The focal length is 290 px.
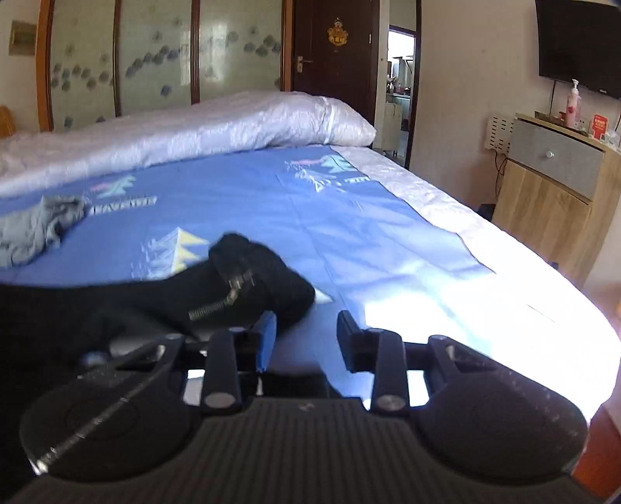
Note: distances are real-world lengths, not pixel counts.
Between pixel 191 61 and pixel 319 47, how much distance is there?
96.5 centimetres

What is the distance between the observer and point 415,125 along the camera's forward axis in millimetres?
1955

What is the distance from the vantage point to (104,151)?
2.350ft

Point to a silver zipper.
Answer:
[228,301]

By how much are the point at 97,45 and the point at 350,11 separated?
195.0cm

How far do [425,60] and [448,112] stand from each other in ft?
1.559

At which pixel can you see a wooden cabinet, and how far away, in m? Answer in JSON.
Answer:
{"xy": [550, 194], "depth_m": 0.715}

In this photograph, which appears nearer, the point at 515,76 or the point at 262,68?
the point at 515,76

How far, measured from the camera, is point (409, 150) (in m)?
2.093

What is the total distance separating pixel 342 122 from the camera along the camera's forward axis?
0.908 metres

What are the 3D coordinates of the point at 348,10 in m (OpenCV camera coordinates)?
(0.330, -1.925, 1.780)

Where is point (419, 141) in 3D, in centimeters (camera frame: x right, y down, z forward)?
(81.4, -79.5, 195.0)

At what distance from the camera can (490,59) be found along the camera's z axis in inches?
46.24

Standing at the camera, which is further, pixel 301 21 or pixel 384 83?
pixel 384 83

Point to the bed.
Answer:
(447,209)

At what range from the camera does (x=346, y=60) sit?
2.016 m

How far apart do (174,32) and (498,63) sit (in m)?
2.030

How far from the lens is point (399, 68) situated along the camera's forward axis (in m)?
2.382

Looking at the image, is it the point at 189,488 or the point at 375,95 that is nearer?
the point at 189,488

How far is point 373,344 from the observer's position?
0.097 meters
